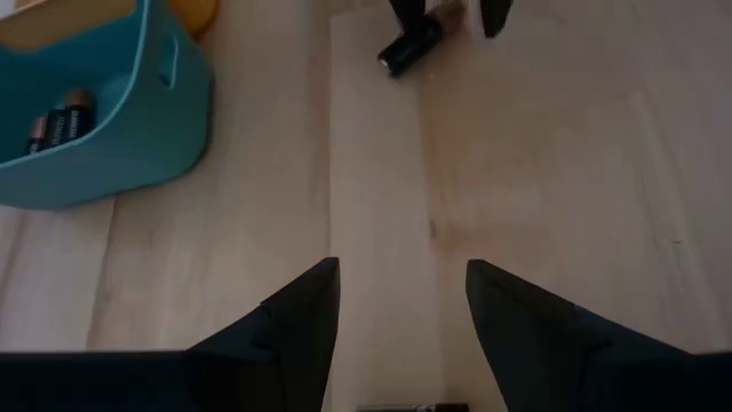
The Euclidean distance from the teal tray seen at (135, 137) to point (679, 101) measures 240mm.
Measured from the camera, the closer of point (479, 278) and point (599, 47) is point (479, 278).
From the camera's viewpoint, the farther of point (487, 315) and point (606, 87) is point (606, 87).
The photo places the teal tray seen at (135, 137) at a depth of 170mm.
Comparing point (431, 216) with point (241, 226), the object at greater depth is point (241, 226).
